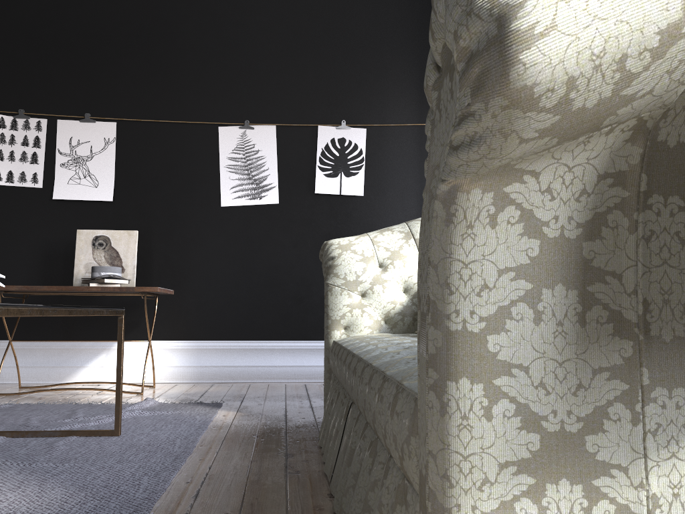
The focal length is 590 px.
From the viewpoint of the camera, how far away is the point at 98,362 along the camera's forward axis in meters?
4.59

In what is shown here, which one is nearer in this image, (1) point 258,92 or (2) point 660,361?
(2) point 660,361

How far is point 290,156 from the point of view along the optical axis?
488 centimetres

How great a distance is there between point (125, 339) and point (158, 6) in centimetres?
272

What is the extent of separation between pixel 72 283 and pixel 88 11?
7.25ft

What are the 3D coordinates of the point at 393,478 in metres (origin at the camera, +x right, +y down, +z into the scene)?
(0.09, 0.39, 1.10)

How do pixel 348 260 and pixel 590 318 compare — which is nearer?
pixel 590 318

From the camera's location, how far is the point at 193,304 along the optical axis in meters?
4.71

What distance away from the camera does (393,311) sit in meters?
2.94

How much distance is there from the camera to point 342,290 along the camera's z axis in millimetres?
2947

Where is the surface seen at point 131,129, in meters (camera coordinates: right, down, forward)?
(-1.70, -1.12, 4.77)

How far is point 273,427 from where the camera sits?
2.83 meters

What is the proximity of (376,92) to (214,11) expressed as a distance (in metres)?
1.50

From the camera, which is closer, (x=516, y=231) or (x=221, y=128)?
(x=516, y=231)

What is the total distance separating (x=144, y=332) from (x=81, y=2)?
2.72 meters

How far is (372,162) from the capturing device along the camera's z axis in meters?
4.94

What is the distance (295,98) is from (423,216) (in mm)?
4348

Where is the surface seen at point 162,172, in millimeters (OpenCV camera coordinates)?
(-1444, -776, 4769)

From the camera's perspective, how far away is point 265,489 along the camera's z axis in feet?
6.03

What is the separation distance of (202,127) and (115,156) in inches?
28.6

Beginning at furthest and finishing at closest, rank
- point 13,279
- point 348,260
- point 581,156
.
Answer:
point 13,279, point 348,260, point 581,156

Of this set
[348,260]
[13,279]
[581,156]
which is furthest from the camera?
[13,279]

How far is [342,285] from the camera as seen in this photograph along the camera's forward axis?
2954mm
